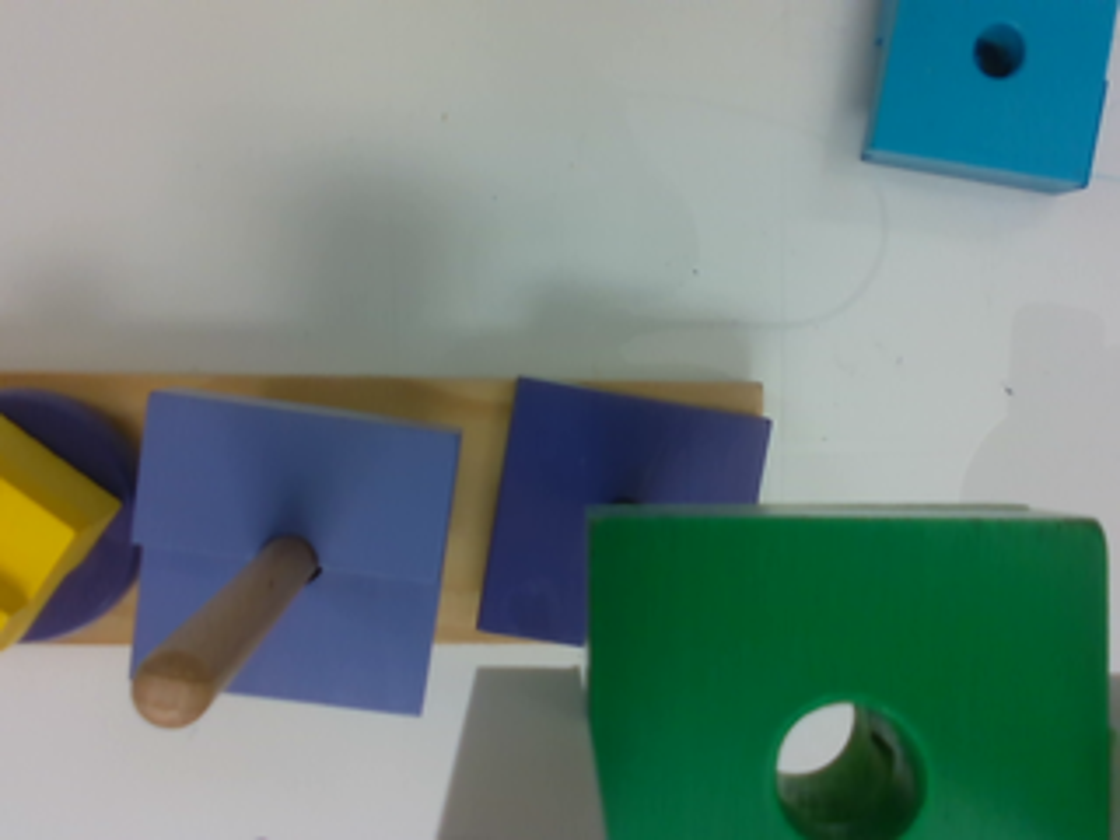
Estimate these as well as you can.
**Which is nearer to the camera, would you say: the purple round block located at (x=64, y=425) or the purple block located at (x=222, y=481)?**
the purple block

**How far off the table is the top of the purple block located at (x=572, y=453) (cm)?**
3.4 cm

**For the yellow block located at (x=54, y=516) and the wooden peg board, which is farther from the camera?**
the wooden peg board

